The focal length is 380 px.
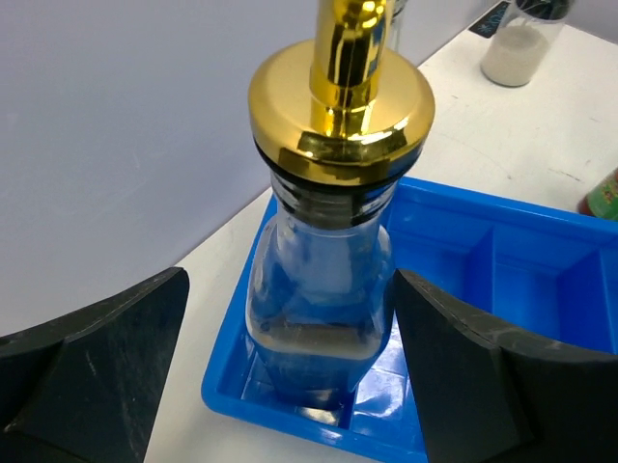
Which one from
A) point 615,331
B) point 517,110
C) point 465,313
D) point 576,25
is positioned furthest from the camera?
point 576,25

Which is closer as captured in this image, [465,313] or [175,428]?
[465,313]

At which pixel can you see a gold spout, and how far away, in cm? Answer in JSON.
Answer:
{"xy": [343, 121], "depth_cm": 6.7}

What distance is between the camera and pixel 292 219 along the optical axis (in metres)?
0.088

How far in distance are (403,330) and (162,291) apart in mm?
85

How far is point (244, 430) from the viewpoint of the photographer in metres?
0.286

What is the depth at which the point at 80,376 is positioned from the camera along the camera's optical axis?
0.270ft

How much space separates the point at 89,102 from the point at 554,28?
0.482 meters

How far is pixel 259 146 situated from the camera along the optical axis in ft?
0.236

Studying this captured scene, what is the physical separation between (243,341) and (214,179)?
0.489 feet

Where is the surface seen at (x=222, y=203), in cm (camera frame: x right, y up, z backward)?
(-7.5, 3.1, -36.1)

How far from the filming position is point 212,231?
37.7 centimetres

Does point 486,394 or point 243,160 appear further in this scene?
point 243,160

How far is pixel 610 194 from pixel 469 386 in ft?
1.215

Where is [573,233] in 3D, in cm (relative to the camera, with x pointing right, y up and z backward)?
(20.9, 0.1, -28.9)

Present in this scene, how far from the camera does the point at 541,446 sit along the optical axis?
6.1 centimetres

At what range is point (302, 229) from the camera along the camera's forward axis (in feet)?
0.295

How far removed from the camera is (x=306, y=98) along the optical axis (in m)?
0.069

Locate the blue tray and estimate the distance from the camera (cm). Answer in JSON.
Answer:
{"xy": [453, 269], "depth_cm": 34.7}
